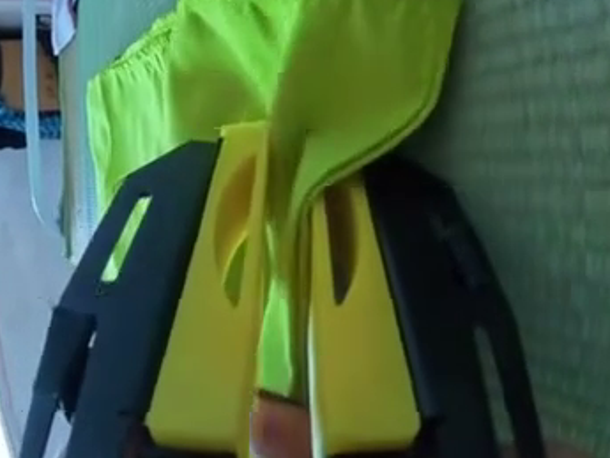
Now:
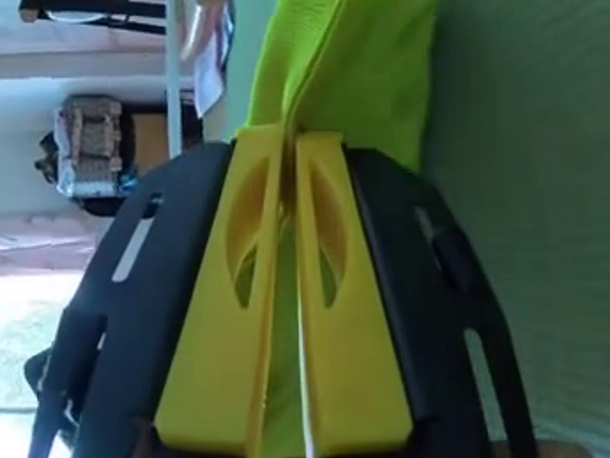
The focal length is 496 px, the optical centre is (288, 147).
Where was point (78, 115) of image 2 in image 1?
out of view
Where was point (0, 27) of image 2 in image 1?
out of view
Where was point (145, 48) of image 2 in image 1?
out of view
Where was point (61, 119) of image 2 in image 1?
out of view
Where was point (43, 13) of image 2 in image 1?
out of view
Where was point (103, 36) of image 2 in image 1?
out of view
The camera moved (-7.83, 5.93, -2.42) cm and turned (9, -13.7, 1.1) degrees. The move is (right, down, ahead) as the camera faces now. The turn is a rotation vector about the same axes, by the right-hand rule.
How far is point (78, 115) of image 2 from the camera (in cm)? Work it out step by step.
Same point in image 1: out of view, so can't triangulate
Depth by eye ≈ 362.7 cm
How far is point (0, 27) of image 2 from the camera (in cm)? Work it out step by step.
Same point in image 1: out of view, so can't triangulate
Depth by eye ≈ 262.5 cm
